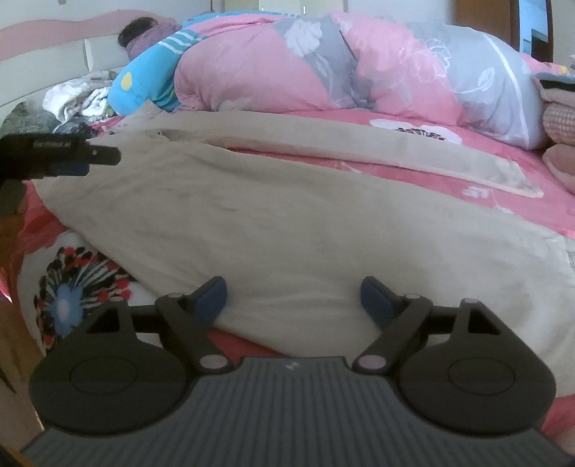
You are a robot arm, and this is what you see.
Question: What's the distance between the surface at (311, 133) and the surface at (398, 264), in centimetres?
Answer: 30.9

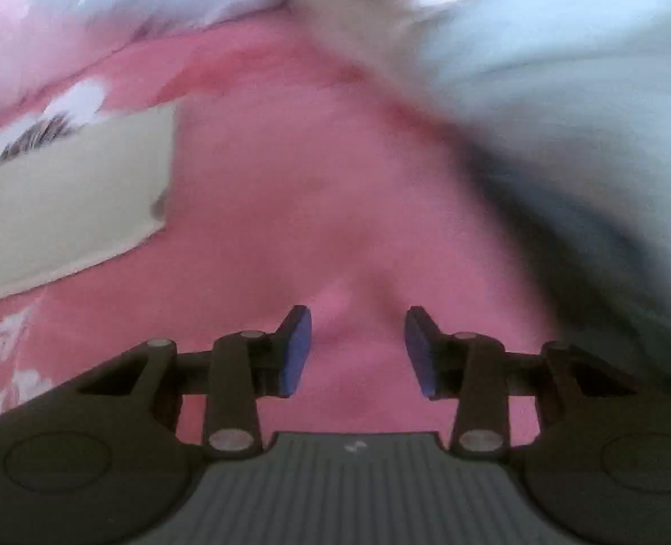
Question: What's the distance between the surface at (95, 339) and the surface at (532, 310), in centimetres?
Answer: 20.6

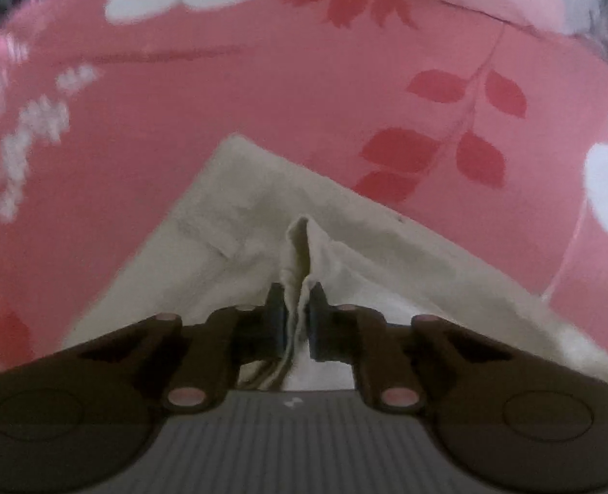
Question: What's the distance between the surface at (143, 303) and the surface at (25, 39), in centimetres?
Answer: 39.2

